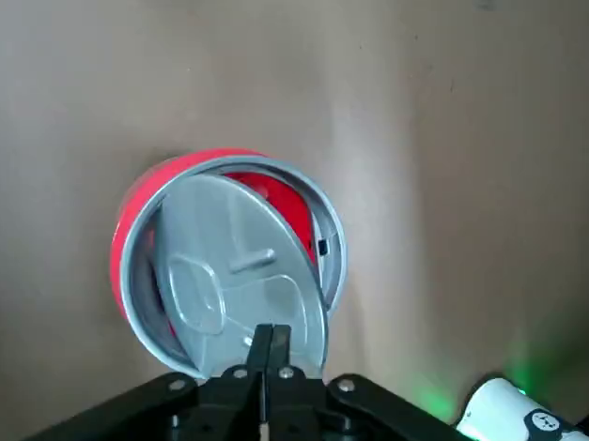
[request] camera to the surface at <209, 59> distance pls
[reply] That's 17 in.
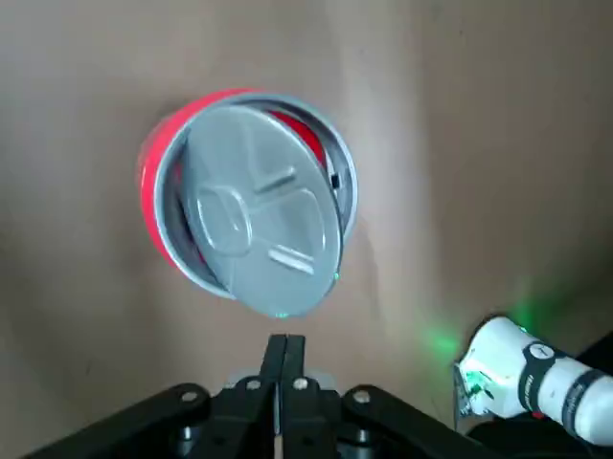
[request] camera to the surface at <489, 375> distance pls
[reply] That's 27 in.
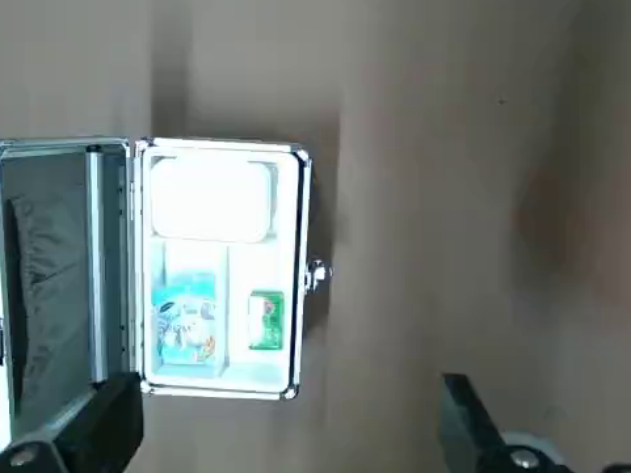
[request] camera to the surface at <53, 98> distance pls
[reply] That's 22 in.
